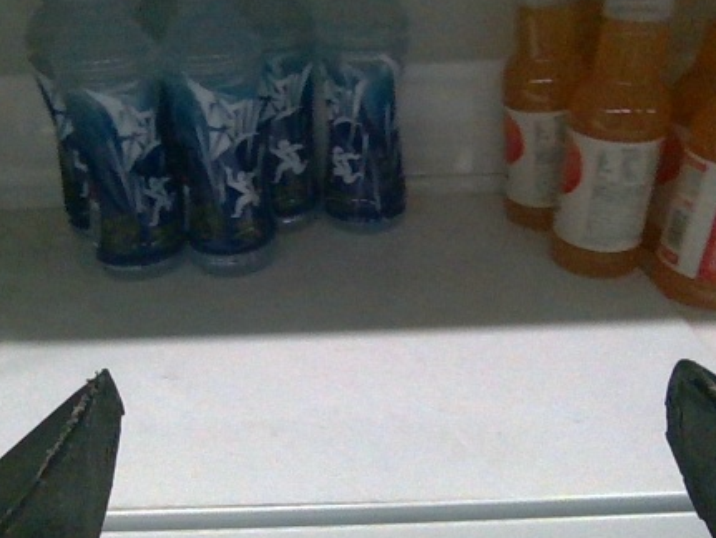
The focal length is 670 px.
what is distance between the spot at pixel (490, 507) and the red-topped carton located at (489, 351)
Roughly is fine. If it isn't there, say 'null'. null
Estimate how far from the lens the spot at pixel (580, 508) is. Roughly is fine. 324 millimetres
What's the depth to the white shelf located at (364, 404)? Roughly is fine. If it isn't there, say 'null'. 380 millimetres
